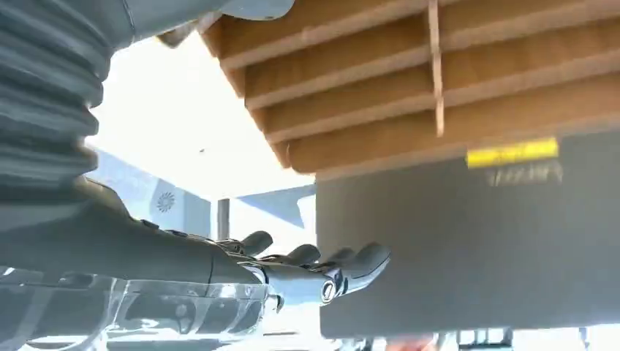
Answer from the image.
Compare the organizer at pixel column 438, row 87 with pixel column 539, row 159: which one is closer to the camera? -> The organizer at pixel column 438, row 87 is closer.
I need to know which is nearer the camera, pixel column 561, row 65 or pixel column 519, row 97. -> Closer: pixel column 561, row 65
Along the viewing direction, how far away is pixel column 343, row 25? Measure in centimeters. -> Depth: 14.8 cm.
Pixel column 229, row 121 and pixel column 339, row 332: which of them is farther from the lens? -> Pixel column 229, row 121, it's more distant.
Depth reading at pixel column 373, row 157? Measure in centimeters. -> Depth: 18.9 cm.
Can you measure pixel column 339, row 332 to the organizer at pixel column 438, row 87? Measure in centimeters. -> Around 18.2 cm, point to point.
